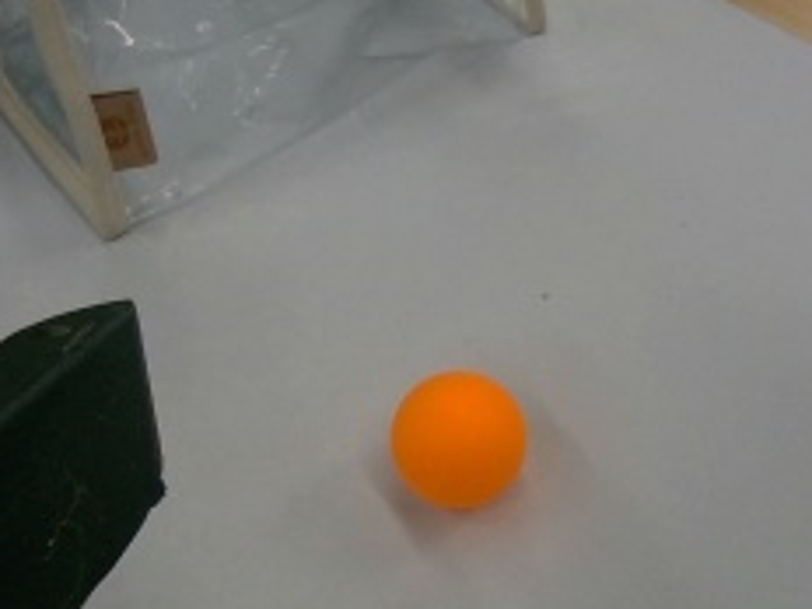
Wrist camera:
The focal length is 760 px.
The estimated width of the ball at pixel x=460, y=439 is 3.9 centimetres.
The distance from the camera to the ball at pixel x=460, y=439 is 20.9 centimetres.
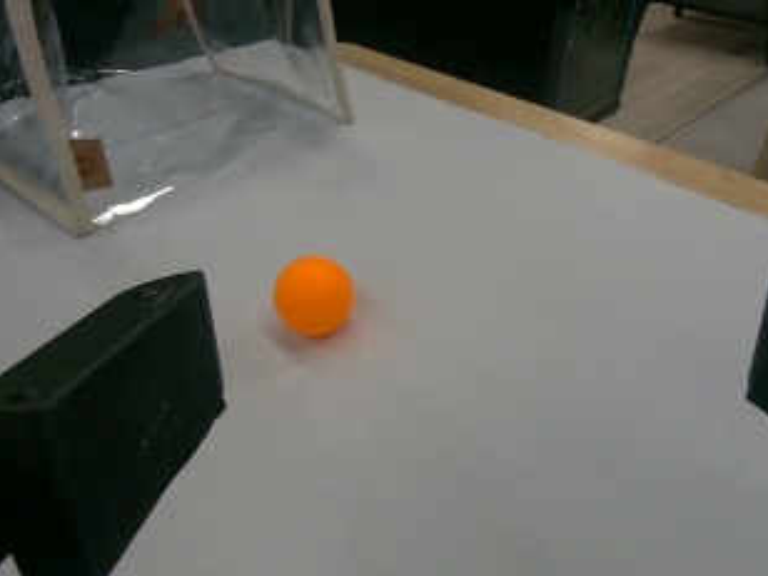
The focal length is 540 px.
The distance from the camera to the ball at pixel x=315, y=295 is 26.1 centimetres.
